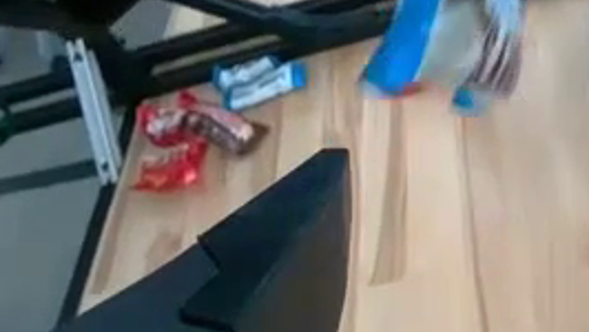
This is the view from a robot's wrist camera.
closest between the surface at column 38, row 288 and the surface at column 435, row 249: surface at column 435, row 249
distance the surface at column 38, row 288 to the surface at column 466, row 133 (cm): 170
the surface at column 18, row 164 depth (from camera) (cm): 247
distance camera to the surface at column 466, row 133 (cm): 63
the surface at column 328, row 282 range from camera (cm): 9
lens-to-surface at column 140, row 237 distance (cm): 74
